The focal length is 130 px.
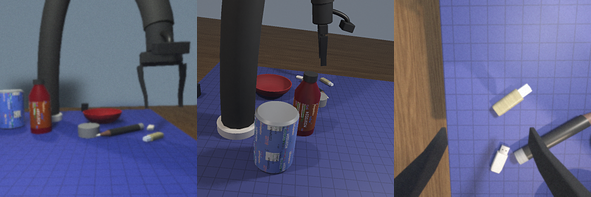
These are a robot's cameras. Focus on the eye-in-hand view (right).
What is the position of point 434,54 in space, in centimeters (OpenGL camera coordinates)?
(-34.1, 25.9, -78.0)

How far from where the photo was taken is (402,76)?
0.801 meters

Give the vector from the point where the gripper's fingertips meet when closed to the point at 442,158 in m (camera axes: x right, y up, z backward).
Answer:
(-0.326, -0.365, -0.761)

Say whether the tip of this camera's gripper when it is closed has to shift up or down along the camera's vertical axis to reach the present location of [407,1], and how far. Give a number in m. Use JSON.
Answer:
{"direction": "up", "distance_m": 0.572}

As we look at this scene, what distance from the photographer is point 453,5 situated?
0.549ft

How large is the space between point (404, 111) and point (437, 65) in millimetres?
356

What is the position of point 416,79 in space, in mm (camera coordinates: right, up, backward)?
(-457, 116, -803)

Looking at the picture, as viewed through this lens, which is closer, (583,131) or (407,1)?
(583,131)

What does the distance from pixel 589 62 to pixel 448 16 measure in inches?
7.63

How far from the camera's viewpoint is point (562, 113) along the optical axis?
188 mm

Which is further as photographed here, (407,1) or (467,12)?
(407,1)

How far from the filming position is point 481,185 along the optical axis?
0.206 metres

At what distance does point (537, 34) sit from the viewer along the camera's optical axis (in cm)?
17.2

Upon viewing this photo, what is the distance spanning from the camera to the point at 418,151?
2.872ft

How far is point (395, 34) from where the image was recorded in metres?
0.764

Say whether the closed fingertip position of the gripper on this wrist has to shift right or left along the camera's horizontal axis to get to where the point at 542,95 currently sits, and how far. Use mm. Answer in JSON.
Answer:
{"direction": "right", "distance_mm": 73}

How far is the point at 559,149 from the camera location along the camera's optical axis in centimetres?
19.6

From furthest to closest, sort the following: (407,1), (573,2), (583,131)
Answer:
(407,1), (583,131), (573,2)

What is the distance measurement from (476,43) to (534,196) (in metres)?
0.244

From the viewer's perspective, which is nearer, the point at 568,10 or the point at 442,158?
the point at 568,10

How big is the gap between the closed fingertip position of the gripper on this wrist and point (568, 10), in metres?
0.182

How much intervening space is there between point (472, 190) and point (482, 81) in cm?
17.1

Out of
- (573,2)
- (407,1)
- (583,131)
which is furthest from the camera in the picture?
(407,1)

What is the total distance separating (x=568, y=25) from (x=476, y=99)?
15.3 cm

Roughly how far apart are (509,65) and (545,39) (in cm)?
5.6

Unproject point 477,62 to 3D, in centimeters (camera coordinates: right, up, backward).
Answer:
(-2.0, 4.8, -17.8)

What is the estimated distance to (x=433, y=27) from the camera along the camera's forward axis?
757 mm
